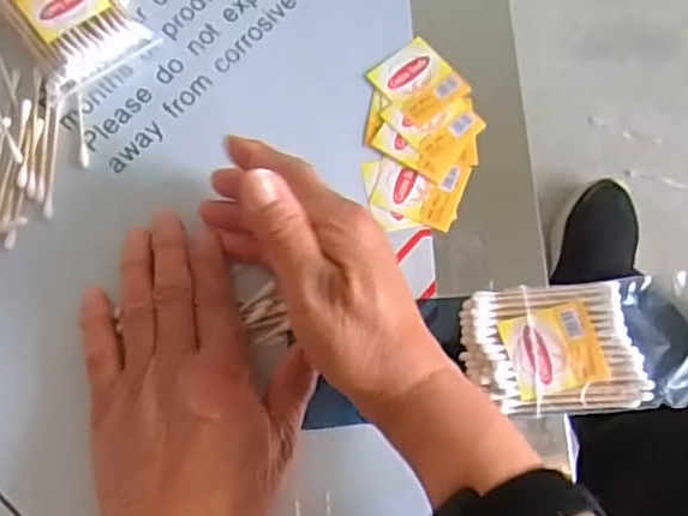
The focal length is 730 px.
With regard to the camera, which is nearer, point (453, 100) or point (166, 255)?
point (166, 255)

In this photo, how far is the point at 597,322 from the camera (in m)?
0.352

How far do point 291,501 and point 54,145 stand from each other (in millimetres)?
220

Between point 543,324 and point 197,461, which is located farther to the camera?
point 543,324

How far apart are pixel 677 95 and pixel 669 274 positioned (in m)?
0.242

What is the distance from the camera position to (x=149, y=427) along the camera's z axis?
31.6cm

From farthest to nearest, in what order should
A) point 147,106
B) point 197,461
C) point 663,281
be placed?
1. point 663,281
2. point 147,106
3. point 197,461

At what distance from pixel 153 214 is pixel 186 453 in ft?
0.417

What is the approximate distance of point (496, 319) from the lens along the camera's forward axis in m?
0.354

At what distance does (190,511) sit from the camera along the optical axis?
296 millimetres

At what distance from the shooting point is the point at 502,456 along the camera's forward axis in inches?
10.41

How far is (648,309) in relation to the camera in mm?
355

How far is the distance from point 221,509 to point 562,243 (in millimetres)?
623

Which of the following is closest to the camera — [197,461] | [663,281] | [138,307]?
[197,461]

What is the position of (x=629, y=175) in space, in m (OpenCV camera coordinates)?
(0.347, -0.100, 0.883)

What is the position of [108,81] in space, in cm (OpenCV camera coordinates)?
(-12.8, -9.6, 39.6)

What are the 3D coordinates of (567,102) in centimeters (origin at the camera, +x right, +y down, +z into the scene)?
(28.1, -19.6, 91.6)

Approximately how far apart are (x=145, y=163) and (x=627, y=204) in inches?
24.74

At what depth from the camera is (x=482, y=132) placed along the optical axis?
39.2 cm

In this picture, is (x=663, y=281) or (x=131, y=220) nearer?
(x=131, y=220)

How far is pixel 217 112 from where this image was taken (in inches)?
15.57

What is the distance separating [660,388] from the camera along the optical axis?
34.7cm

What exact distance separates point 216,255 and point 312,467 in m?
0.112
